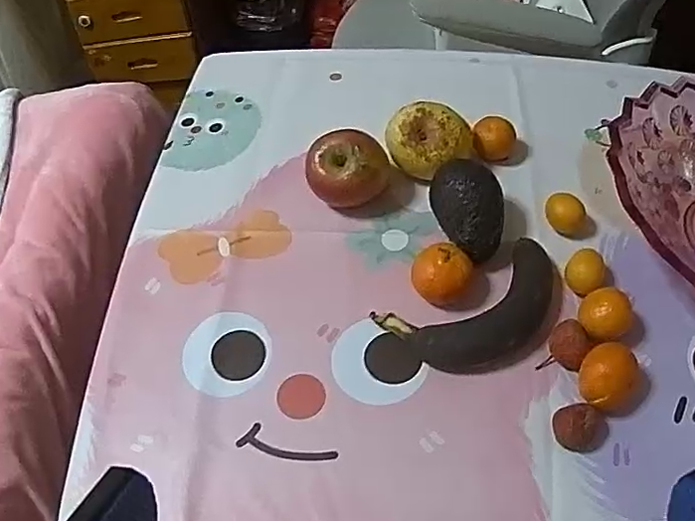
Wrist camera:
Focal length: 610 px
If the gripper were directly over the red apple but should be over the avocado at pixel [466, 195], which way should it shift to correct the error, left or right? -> right
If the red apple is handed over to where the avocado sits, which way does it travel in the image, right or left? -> right
